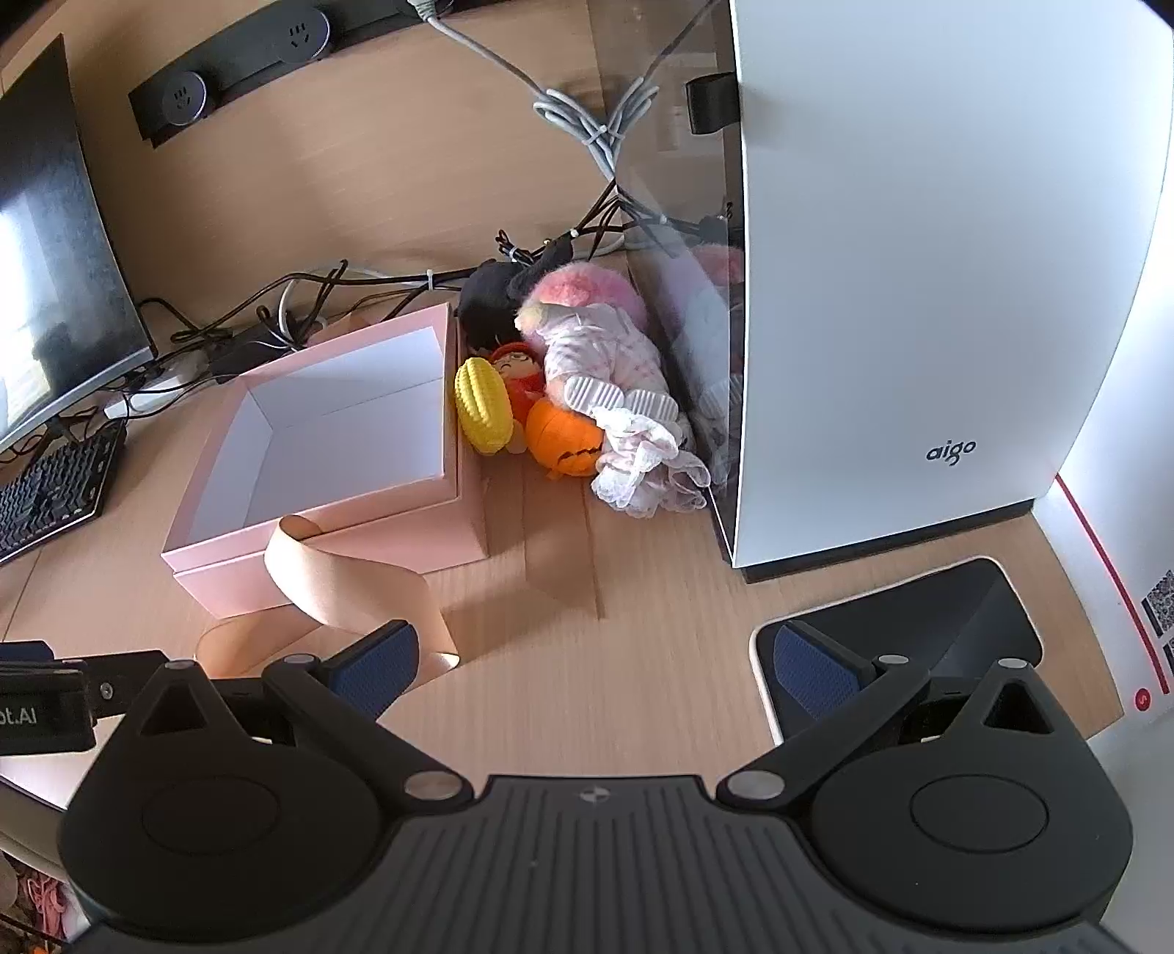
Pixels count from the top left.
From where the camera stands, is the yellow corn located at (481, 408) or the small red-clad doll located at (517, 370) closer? the yellow corn
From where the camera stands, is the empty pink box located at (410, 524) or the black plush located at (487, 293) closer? the empty pink box
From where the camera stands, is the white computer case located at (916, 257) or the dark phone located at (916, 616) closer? the white computer case
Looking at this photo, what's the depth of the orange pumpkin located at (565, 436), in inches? 11.7 in
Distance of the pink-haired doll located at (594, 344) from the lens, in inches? 12.1 in
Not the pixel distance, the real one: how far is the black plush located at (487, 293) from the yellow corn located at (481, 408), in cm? 15.2 cm
